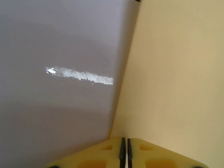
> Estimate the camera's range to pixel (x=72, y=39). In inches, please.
3.0 inches.
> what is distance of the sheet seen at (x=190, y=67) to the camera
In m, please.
0.110 meters.
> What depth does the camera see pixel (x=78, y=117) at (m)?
0.083 meters.
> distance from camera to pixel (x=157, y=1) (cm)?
9.1 centimeters.
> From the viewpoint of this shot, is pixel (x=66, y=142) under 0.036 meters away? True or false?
False.
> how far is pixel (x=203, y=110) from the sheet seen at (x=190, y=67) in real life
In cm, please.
3.3 centimeters.
